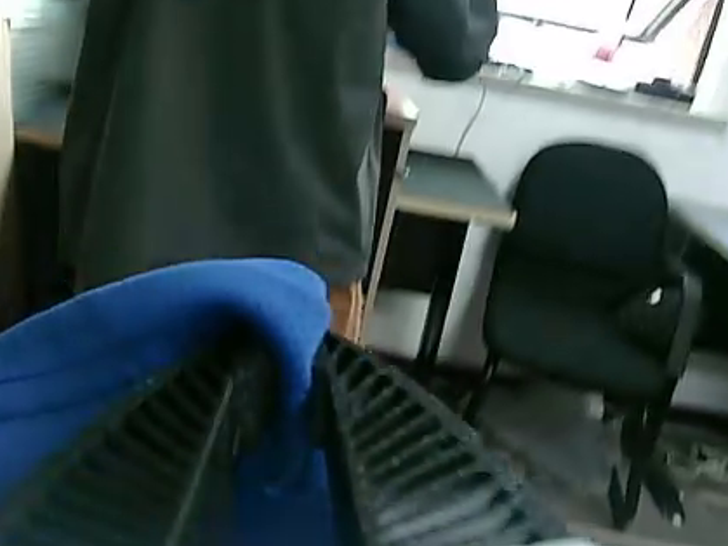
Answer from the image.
Assess if point (449, 193) is at a larger distance from the camera than point (546, 430). (Y/N)
Answer: N
Estimate depth: point (497, 157). Measure in feet. Digits only.
Answer: 8.6
So how far away from us is point (556, 186) in this picture (feet)? Digits only.
Answer: 7.7
distance camera point (49, 98)
Measure in feet. Digits only.
Answer: 7.6
